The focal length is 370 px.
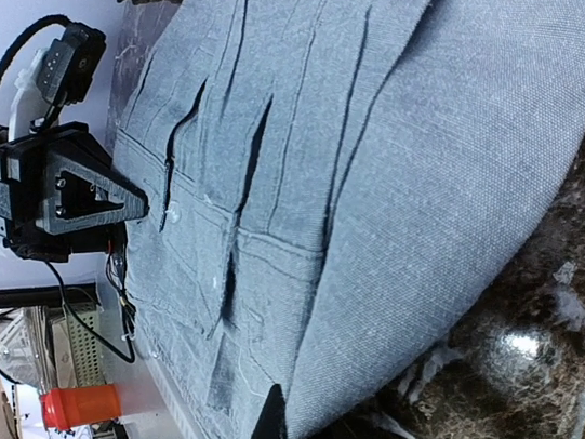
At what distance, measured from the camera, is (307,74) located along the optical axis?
13.2 cm

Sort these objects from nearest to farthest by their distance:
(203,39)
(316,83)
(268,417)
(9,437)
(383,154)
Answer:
(268,417) → (383,154) → (316,83) → (203,39) → (9,437)

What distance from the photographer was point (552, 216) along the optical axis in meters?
0.08

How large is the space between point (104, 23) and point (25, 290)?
1.788ft

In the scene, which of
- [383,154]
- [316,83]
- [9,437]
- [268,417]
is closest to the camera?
[268,417]

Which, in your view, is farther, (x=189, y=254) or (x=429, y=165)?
(x=189, y=254)

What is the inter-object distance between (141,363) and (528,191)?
0.45 metres

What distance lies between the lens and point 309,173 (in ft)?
0.42

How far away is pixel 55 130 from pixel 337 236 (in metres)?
0.23

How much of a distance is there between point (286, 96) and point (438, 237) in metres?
0.09

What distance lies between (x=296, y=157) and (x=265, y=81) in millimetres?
43

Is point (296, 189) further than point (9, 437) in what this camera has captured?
No

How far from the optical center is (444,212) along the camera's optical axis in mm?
83

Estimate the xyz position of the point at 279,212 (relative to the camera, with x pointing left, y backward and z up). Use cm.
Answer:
(0.5, -14.0, 0.3)

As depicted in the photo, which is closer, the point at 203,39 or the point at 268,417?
the point at 268,417

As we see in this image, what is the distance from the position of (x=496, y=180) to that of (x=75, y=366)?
911mm

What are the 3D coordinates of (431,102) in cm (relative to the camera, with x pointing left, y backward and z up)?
(-3.7, -9.1, 3.1)

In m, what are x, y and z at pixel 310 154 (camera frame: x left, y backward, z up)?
(-0.006, -0.129, 0.023)

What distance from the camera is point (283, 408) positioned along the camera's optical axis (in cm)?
7.9

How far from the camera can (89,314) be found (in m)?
0.72

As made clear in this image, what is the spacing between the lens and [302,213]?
0.429 ft

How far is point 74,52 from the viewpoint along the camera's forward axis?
7.15 inches

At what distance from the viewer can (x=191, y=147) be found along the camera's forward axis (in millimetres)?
195
